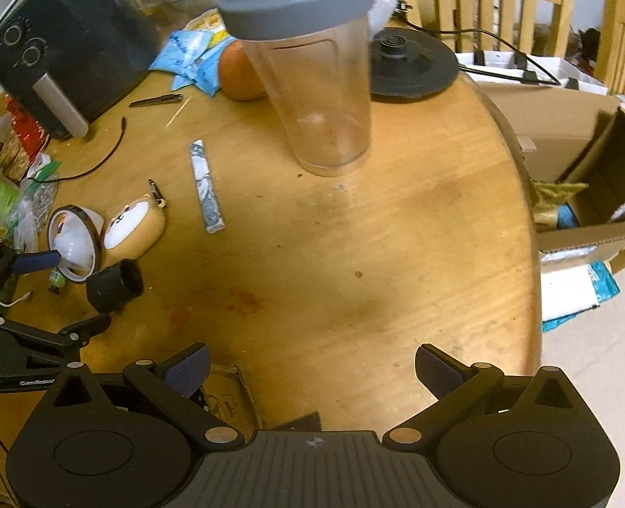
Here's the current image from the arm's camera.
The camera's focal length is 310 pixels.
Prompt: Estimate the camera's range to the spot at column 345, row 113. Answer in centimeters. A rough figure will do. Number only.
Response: 21

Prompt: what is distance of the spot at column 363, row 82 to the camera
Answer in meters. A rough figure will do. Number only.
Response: 0.19

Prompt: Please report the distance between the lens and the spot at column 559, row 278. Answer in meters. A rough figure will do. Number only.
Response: 0.46

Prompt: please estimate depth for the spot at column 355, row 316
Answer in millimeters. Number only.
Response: 230

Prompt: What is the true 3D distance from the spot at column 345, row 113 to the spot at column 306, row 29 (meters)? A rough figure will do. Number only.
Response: 0.08

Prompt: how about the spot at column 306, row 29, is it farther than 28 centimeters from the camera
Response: no

